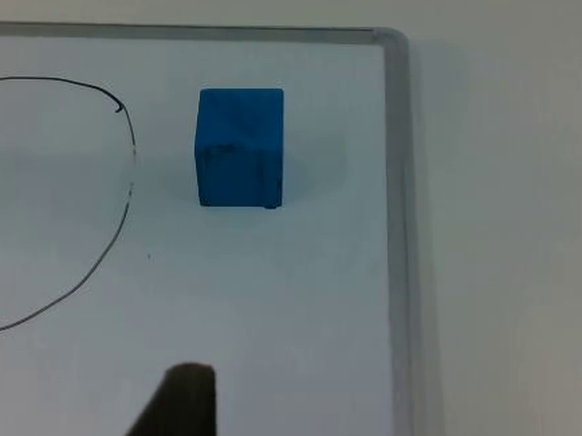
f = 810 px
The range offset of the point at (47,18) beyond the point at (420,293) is 160 mm.
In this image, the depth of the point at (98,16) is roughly 607 mm.
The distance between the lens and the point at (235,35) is 588 mm.
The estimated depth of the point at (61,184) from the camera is 497 mm.
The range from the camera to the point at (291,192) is 492 mm.
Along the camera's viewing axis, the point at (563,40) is 586 mm out.
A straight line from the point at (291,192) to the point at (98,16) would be 230 mm long.
